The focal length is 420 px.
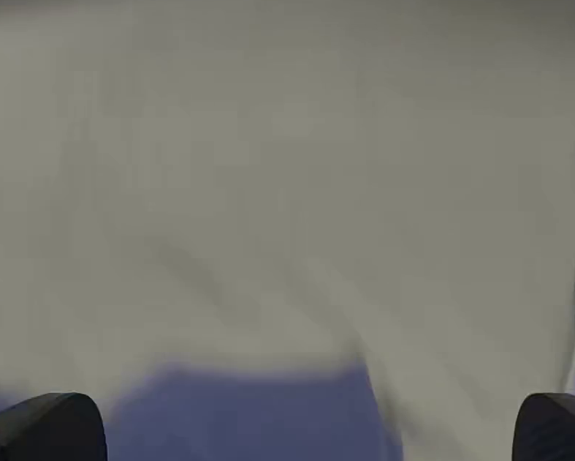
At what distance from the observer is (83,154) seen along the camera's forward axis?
413 millimetres

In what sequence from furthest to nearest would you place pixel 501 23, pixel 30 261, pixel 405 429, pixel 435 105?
pixel 501 23, pixel 435 105, pixel 30 261, pixel 405 429

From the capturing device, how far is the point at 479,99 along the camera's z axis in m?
0.44

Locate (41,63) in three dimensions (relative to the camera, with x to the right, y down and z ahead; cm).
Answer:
(-38.4, -25.2, 53.8)

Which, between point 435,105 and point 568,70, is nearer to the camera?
point 435,105

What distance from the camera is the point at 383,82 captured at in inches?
18.03

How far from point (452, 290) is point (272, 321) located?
143 millimetres

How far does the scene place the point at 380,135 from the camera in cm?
40.7

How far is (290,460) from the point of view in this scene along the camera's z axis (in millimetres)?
248

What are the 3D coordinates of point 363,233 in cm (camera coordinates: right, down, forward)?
(6.4, 0.3, 34.4)

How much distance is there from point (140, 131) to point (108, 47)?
0.23 meters

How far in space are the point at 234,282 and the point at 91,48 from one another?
1.503ft

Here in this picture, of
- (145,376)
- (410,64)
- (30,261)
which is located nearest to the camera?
(145,376)

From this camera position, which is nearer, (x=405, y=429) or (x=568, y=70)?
(x=405, y=429)

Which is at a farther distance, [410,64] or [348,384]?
[410,64]

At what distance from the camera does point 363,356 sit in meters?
0.29

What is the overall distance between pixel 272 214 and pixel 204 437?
189mm

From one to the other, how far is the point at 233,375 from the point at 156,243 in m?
0.13

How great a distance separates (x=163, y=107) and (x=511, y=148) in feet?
1.27

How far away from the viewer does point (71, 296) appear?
12.69 inches

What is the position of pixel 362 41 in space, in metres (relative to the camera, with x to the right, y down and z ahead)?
(0.099, -0.253, 0.514)

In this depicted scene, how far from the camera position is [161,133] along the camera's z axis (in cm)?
42.4

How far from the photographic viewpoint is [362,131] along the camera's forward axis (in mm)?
411
